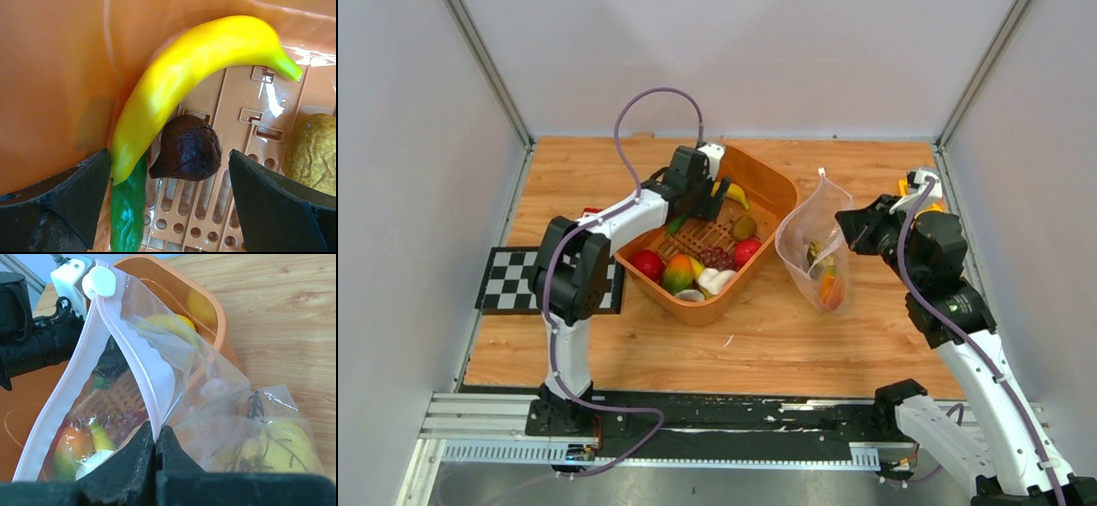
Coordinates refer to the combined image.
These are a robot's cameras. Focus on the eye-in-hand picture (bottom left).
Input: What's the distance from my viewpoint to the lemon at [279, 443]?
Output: I'd estimate 34.2 cm.
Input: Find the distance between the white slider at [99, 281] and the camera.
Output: Close to 14.8 cm.
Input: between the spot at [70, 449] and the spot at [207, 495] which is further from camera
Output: The spot at [70, 449] is more distant.
